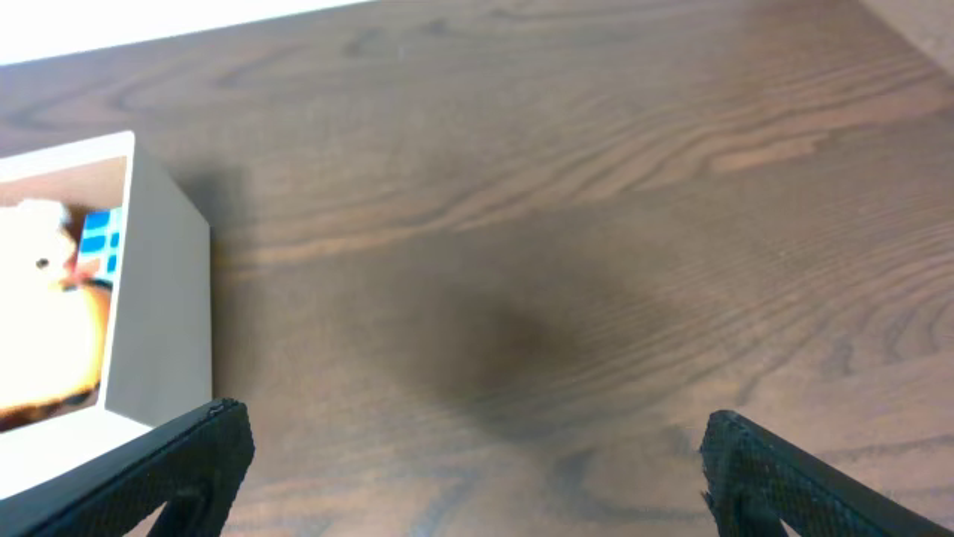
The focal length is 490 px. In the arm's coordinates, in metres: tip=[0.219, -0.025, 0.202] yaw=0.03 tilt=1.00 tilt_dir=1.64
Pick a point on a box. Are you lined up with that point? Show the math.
Box: at (97, 173)
Where the gripper would land if lowered vertically: (497, 529)
Gap right in the image ≈ -0.259 m
Gap up in the image ≈ 0.201 m
Image right, in the arm's axes = (cos(yaw), sin(yaw)) = (cos(0.03), sin(0.03)) = (1.000, 0.030)
Image up, in the arm's axes = (-sin(yaw), cos(yaw)) = (-0.030, 1.000)
Move = gap right · image right + gap up · image up = -0.259 · (1.000, 0.030) + 0.201 · (-0.030, 1.000) = (-0.265, 0.193) m
New position = tip + move = (0.219, -0.025) + (-0.265, 0.193) = (-0.046, 0.168) m
Distance to move = √((-0.265)² + 0.193²) = 0.328 m
Lined up (within 0.02 m)? 0.328 ≥ 0.02, so no
